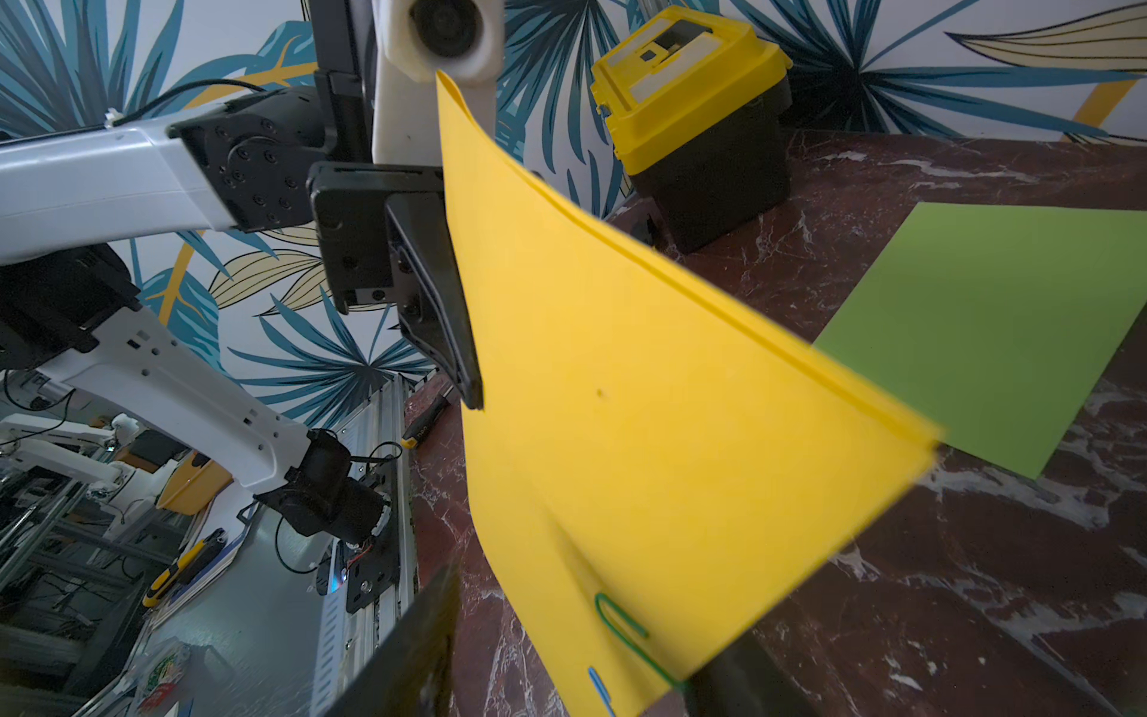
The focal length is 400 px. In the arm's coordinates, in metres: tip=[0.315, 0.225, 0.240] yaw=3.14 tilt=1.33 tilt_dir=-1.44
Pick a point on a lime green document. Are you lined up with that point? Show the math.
Lime green document: at (992, 329)
Where the gripper would land if lowered vertically: below the image
Gap right in the image ≈ 0.228 m
Gap up in the image ≈ 0.188 m
Image right, in the arm's axes = (cos(yaw), sin(yaw)) = (cos(3.14), sin(3.14)) = (-1.000, 0.002)
Image up, in the arm's axes = (-sin(yaw), cos(yaw)) = (-0.002, -1.000)
Move = gap right * image right + gap up * image up = 0.228 * (-1.000, 0.002) + 0.188 * (-0.002, -1.000) = (-0.228, -0.188) m
Goal = tip + move = (0.315, 0.225) + (-0.228, -0.188) = (0.087, 0.037) m
Distance to move = sqrt((-0.228)^2 + (-0.188)^2) = 0.296 m
Lined up (within 0.02 m)? 0.296 >= 0.02, so no
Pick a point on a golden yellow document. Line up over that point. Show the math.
Golden yellow document: at (652, 404)
Where the gripper would land if lowered vertically: below the image
Gap right in the image ≈ 0.039 m
Gap up in the image ≈ 0.002 m
Image right, in the arm's axes = (cos(yaw), sin(yaw)) = (cos(3.14), sin(3.14)) = (-1.000, 0.002)
Image up, in the arm's axes = (-sin(yaw), cos(yaw)) = (-0.002, -1.000)
Move = gap right * image right + gap up * image up = 0.039 * (-1.000, 0.002) + 0.002 * (-0.002, -1.000) = (-0.039, -0.002) m
Goal = tip + move = (0.315, 0.225) + (-0.039, -0.002) = (0.276, 0.223) m
Distance to move = sqrt((-0.039)^2 + (-0.002)^2) = 0.039 m
Already lined up (within 0.02 m)? 0.039 >= 0.02, so no
